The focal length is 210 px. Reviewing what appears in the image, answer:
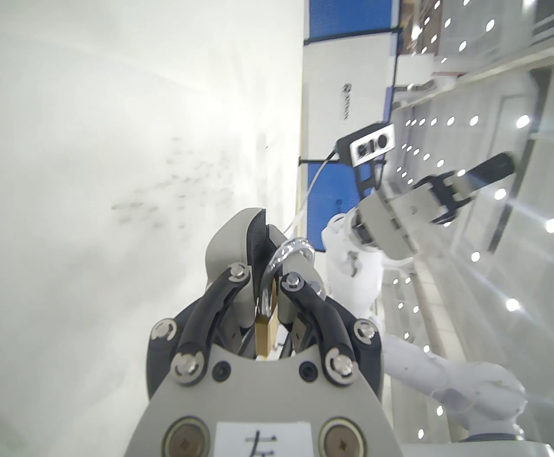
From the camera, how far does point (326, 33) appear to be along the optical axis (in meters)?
2.243

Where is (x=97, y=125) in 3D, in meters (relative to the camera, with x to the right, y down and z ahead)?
(-0.097, -0.058, 0.110)

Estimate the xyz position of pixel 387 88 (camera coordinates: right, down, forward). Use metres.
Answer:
(1.349, -1.601, 2.266)

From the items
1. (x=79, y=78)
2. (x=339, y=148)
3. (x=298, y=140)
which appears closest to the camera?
(x=79, y=78)

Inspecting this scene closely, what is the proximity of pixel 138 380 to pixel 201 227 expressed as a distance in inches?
5.51

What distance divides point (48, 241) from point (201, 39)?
0.631 ft

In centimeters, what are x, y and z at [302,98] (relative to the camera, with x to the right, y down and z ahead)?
(43.3, -169.1, 264.9)

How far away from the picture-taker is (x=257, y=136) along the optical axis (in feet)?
0.978

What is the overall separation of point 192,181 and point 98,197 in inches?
3.16

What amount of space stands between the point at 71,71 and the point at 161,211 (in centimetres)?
9.5

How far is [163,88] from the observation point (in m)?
0.146

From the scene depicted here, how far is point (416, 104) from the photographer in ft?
16.568

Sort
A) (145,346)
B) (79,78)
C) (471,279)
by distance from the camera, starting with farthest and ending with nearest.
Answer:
(471,279) → (145,346) → (79,78)

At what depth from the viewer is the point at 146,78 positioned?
0.132 metres

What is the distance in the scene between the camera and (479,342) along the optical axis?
4.106 meters

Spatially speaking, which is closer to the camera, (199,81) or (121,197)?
(121,197)

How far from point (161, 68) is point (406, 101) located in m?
6.930

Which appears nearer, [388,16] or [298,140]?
[298,140]

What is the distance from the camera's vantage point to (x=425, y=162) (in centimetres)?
549.2

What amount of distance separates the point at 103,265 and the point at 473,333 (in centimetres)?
659.9

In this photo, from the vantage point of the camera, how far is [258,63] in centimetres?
26.9

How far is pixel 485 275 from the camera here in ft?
12.863
